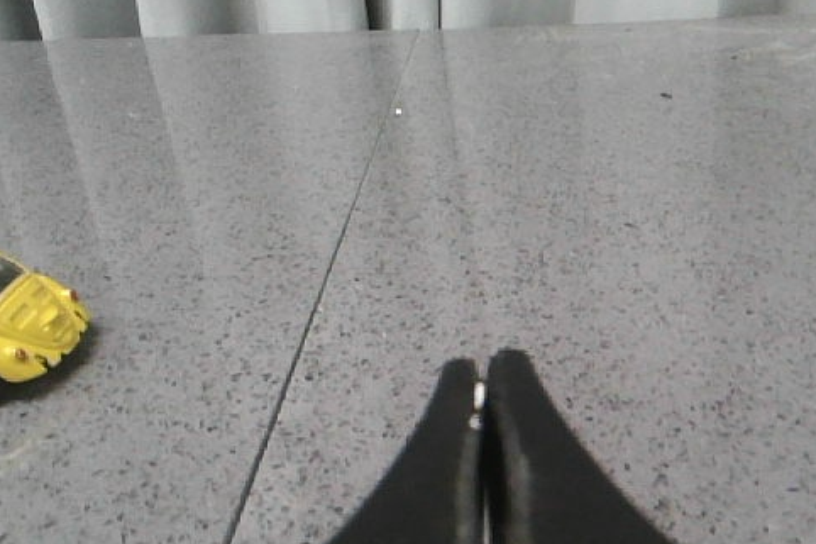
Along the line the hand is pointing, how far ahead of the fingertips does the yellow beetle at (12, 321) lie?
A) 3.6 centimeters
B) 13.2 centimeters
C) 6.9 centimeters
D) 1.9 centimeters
B

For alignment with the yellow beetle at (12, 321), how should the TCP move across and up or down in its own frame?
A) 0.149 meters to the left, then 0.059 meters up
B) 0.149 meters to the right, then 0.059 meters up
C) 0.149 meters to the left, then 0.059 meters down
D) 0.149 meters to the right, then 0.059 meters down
C

